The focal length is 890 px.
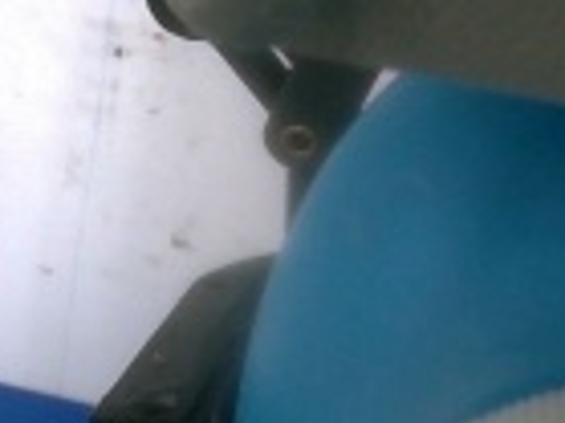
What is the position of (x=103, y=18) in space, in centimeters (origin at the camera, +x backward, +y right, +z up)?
(-35.5, -6.5, 7.2)

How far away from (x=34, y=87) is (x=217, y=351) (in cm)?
29.8

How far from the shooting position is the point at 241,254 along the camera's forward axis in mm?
362

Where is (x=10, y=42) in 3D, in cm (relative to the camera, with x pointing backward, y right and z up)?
(-36.5, -10.1, 6.4)

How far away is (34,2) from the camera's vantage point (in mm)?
360

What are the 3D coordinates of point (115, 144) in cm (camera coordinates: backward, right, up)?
(-36.5, -6.3, 2.6)

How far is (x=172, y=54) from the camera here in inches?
13.85

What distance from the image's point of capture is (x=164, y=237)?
368 mm

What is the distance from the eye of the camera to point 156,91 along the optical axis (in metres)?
0.356

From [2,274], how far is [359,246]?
0.336m

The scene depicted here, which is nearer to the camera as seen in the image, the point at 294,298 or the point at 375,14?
the point at 375,14

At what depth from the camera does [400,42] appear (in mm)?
54

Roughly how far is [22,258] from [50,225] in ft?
0.063

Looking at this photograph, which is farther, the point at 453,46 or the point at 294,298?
the point at 294,298

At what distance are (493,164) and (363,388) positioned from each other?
0.068ft

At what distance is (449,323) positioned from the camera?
6.8 centimetres

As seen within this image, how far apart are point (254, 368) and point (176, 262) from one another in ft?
0.958

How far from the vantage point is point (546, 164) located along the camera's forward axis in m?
0.068

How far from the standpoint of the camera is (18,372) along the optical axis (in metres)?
0.395

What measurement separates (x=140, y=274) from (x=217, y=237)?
0.036m
